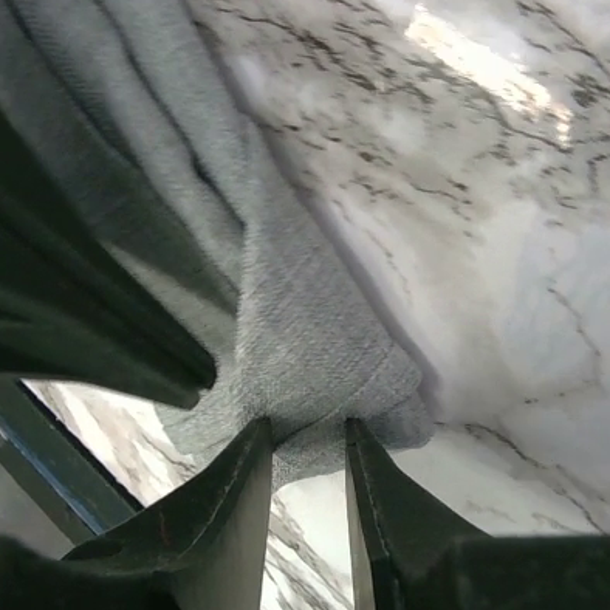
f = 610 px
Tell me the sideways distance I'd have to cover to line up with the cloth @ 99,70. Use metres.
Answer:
0.047 left
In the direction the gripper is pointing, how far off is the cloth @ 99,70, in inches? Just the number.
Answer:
2.3
